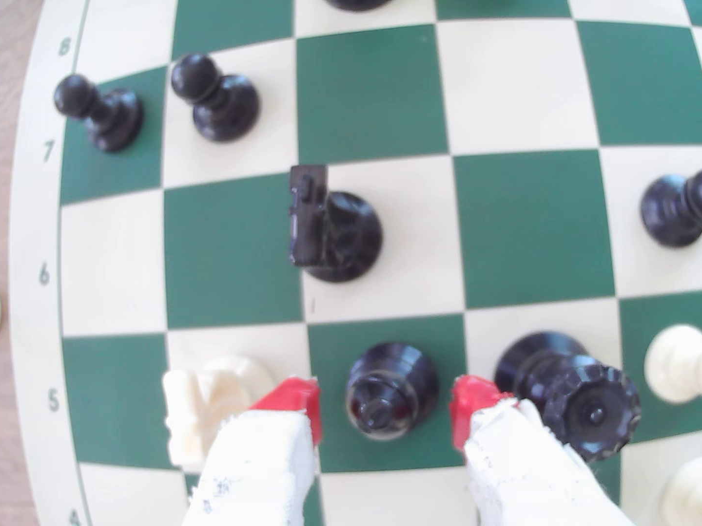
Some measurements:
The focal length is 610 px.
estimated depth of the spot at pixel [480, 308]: 0.137 m.
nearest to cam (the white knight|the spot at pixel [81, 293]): The white knight.
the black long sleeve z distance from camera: No black long sleeve visible.
